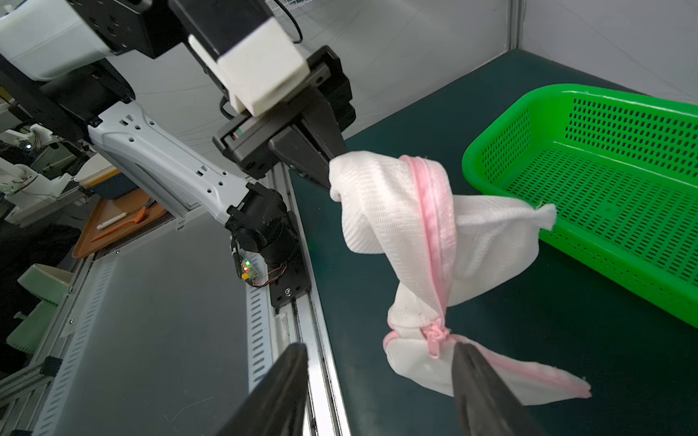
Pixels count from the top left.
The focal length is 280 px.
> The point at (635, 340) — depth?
Roughly 29.5cm.
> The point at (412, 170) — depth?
Roughly 13.4cm.
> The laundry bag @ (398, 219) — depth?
Roughly 12.8cm.
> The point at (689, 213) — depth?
Roughly 34.2cm.
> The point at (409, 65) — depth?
Roughly 70.2cm.
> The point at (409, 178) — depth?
Roughly 13.2cm.
